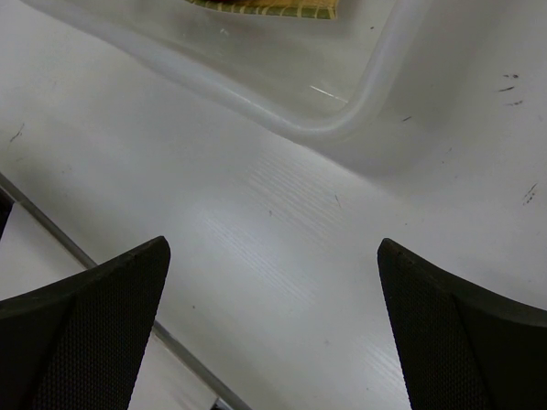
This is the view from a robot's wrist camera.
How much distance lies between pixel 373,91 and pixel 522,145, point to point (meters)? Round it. That's roughly 0.17m.
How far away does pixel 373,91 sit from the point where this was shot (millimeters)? Close to 199mm.
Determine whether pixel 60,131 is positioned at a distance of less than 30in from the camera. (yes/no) yes
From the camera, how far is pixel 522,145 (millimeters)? Roughly 280mm.
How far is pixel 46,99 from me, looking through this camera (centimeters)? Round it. 51cm.
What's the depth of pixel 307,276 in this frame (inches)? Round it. The depth is 14in.
